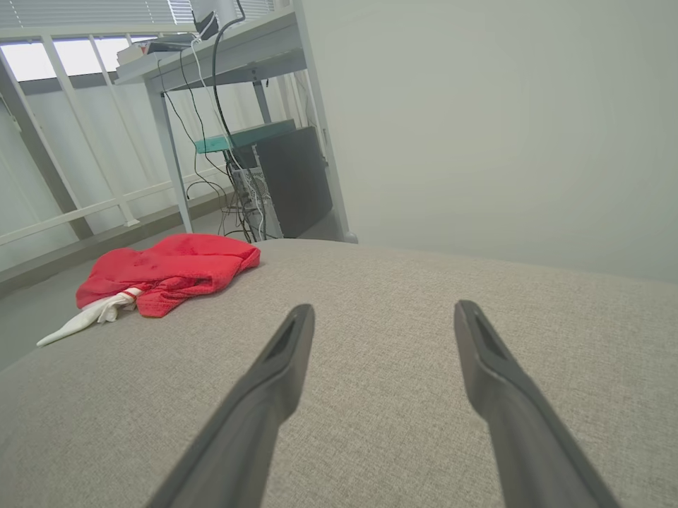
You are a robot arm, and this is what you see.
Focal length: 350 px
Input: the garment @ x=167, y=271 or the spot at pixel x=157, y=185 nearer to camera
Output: the garment @ x=167, y=271
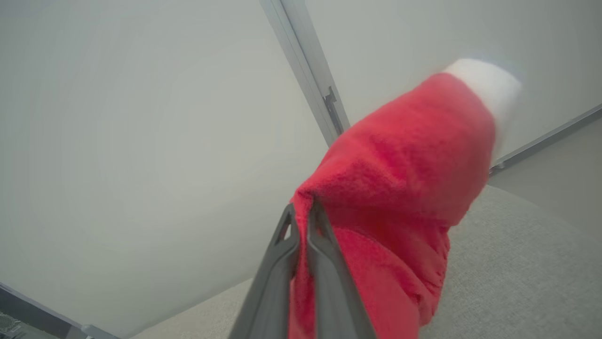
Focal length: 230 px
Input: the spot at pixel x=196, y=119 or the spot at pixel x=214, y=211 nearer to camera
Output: the spot at pixel x=196, y=119
